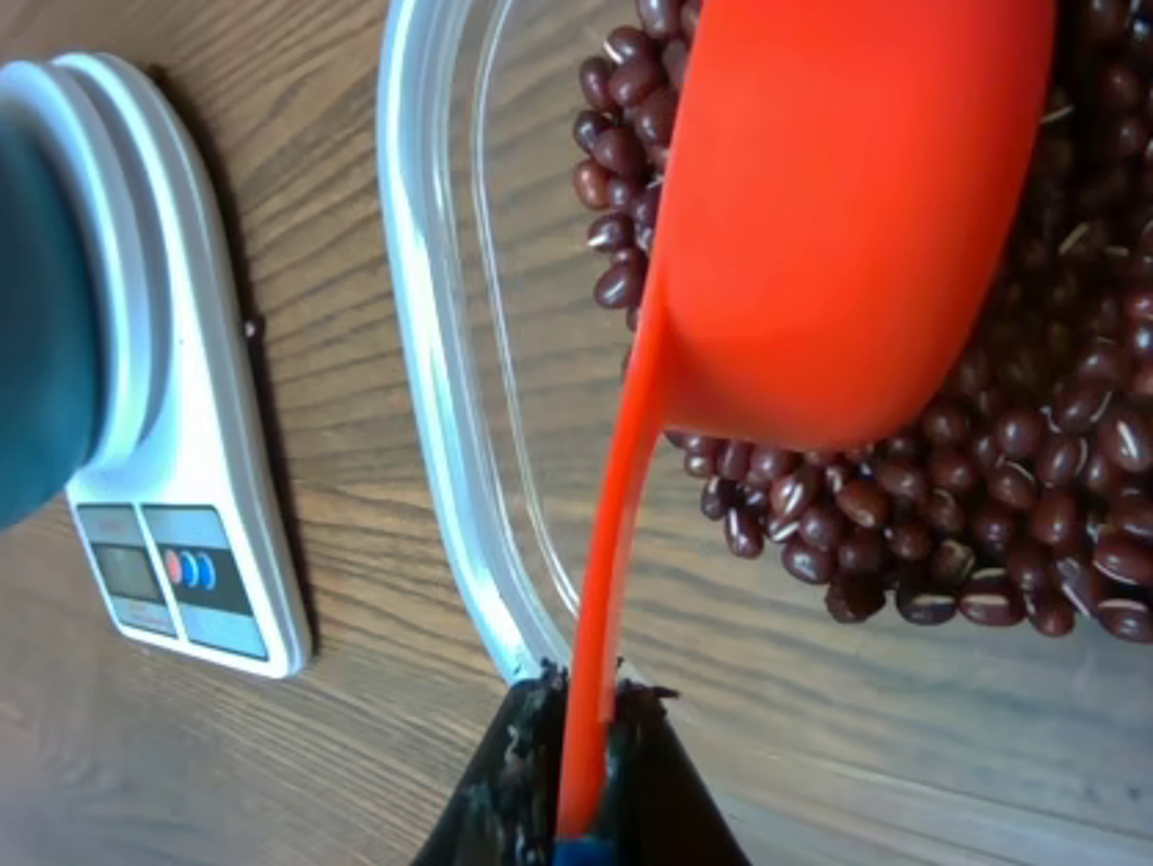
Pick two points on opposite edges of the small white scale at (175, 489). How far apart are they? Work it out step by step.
Physical size ~ 21.3 cm
Edges: (79, 54), (210, 661)
Size in pixels = sqrt((210 - 79)**2 + (661 - 54)**2) = 621 px
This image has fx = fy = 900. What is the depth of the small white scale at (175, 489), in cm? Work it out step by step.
Depth = focal length * physical size / size in pixels = 900 * 21.3 / 621 = 30.9 cm
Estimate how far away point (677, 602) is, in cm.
19.1
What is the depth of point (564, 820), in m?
0.066
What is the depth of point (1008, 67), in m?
0.089
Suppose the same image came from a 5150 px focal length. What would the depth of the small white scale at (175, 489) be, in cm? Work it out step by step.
Depth = focal length * physical size / size in pixels = 5150 * 21.3 / 621 = 176.6 cm
